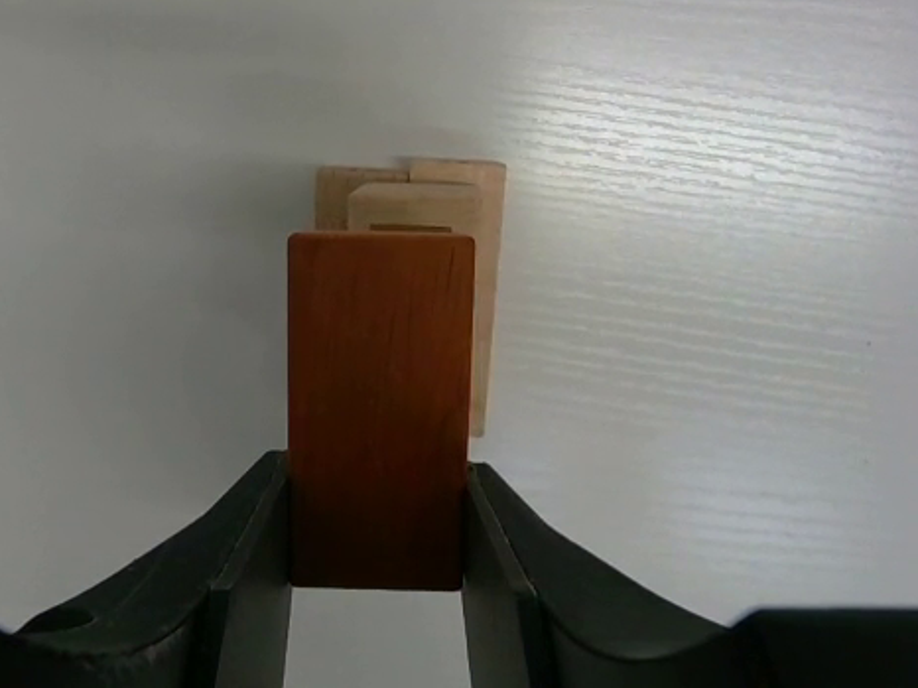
Operator: Tell me the distance from the viewpoint to the reddish-brown plank at (379, 302).
A) 4.8 inches
B) 10.3 inches
Robot: A
Operator: How wide should I open the fingers to get around the reddish-brown plank at (379, 302)?
A) 3.3 inches
B) 1.9 inches
C) 1.1 inches
D) 0.7 inches
Robot: C
Operator: how big is the reddish-brown plank at (379, 302) lengthwise
A) 2.3 inches
B) 1.3 inches
Robot: A
